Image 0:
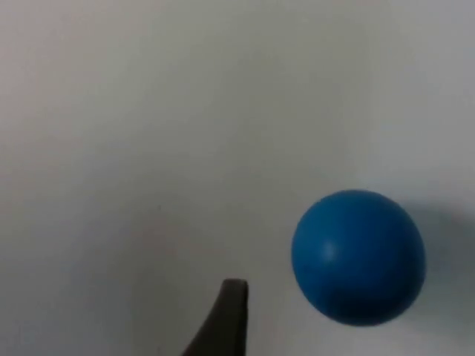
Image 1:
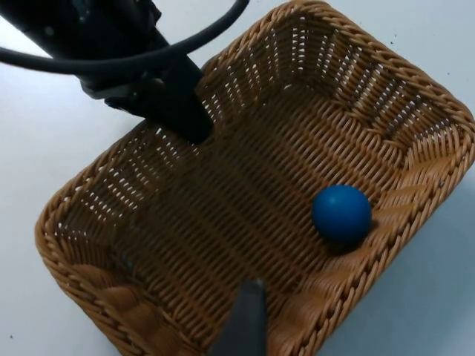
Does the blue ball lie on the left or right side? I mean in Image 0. right
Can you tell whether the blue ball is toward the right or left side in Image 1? right
